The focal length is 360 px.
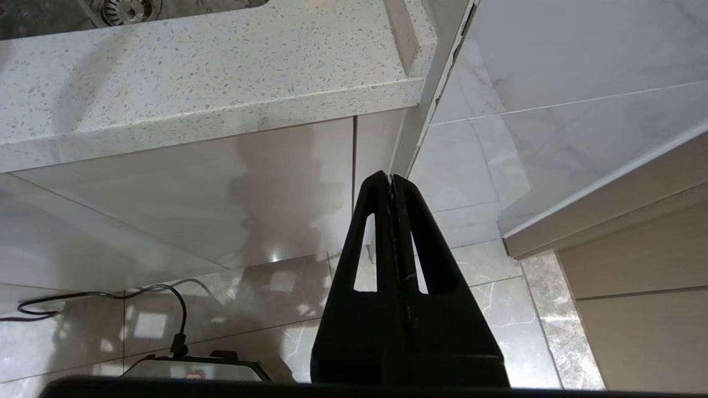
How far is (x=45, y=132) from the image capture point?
0.857 feet

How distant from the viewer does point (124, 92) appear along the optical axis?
0.275m

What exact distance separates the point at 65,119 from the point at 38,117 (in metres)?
0.020

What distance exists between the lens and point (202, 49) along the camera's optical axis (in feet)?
0.956

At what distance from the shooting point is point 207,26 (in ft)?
0.980

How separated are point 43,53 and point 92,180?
5.16 inches

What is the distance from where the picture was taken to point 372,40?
0.303 meters

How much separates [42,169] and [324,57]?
0.276m

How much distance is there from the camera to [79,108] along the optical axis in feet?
0.884

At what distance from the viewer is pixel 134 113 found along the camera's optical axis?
0.269 meters

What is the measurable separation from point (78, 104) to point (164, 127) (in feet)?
0.202

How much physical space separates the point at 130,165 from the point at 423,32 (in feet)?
0.993

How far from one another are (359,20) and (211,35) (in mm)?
125

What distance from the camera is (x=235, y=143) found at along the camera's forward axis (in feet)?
1.171

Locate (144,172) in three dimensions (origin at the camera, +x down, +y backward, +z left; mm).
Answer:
(-30, -374, 220)

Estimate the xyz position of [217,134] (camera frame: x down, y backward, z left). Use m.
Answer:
(-0.058, -0.312, 0.119)

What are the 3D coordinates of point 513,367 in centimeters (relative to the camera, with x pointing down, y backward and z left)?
(49.7, -105.8, -47.5)

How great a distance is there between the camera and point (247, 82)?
0.924ft
